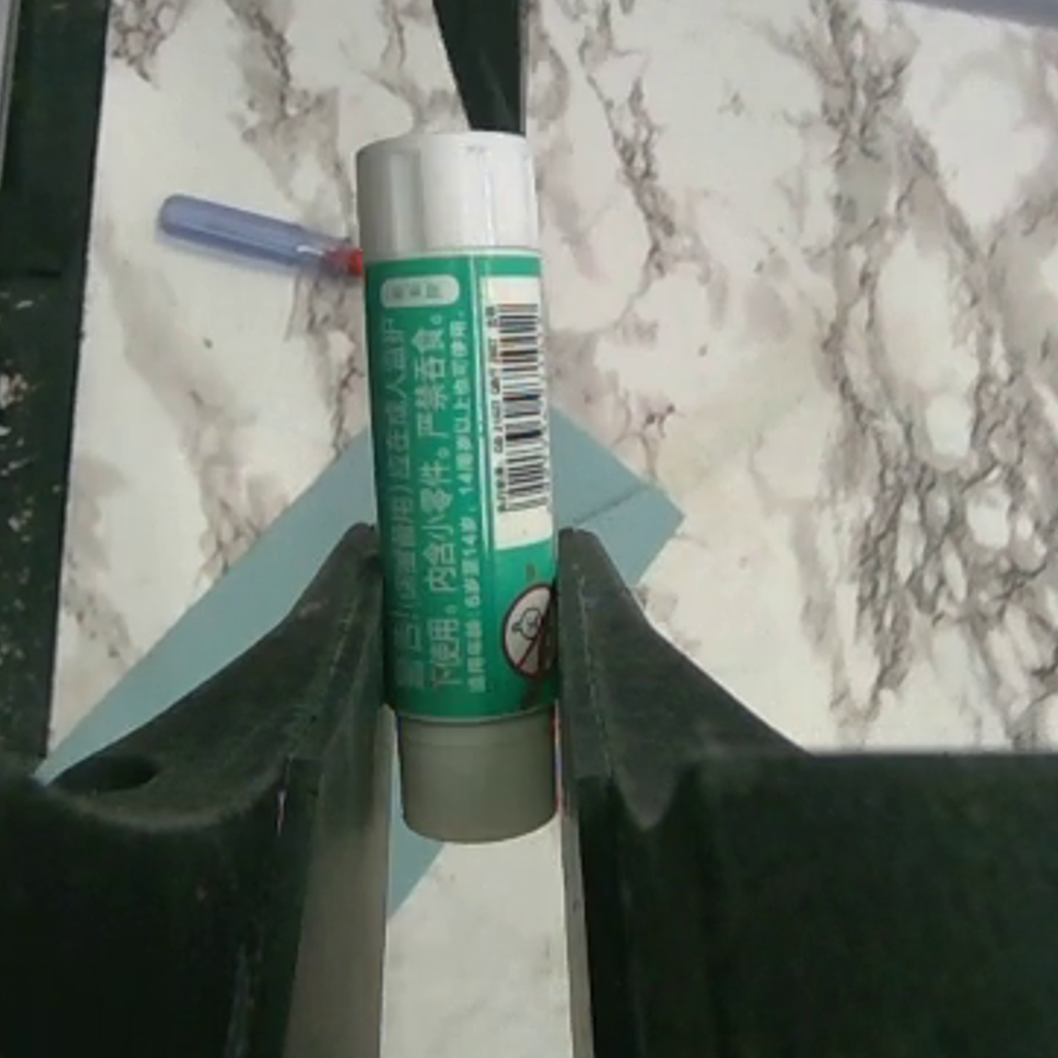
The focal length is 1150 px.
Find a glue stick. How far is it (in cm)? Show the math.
Location: (445, 197)
Endpoints: (443, 136), (484, 839)
Apparent size = √((484 - 443)² + (839 - 136)²) = 704 px
Real size ≈ 7.2 cm
Depth = focal length × real size / apparent size = 1150 × 7.2 / 704 = 11.8 cm
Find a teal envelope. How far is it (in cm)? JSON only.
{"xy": [600, 501], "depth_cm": 42.5}
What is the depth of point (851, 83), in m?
0.569
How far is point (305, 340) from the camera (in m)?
0.421
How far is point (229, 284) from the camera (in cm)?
42.1
